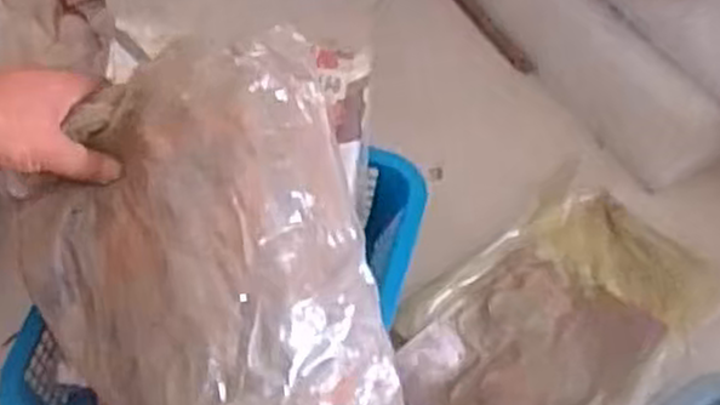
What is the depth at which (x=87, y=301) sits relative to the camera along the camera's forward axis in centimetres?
53.8

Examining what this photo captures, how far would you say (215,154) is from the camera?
53.1 centimetres

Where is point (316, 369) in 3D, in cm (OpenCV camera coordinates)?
(-2.5, 9.3, 51.9)

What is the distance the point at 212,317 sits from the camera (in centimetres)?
50.1

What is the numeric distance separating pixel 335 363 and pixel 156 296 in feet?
0.354

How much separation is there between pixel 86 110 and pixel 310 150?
0.441ft

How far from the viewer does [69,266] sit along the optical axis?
21.17 inches

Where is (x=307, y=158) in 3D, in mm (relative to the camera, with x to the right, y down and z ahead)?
(-32, -26, 556)

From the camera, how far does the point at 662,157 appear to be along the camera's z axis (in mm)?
777

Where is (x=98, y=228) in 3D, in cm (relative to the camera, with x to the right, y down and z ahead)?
(-15.6, 1.5, 54.3)

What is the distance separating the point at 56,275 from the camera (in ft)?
1.768

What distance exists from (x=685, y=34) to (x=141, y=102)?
0.425 metres

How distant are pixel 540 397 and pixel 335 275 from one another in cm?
19.1

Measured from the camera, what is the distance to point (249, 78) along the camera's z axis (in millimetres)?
545

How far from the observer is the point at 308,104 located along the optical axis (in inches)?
22.60

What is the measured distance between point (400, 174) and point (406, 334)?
0.113 metres

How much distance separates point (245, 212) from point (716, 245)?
418mm

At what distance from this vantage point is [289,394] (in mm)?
507
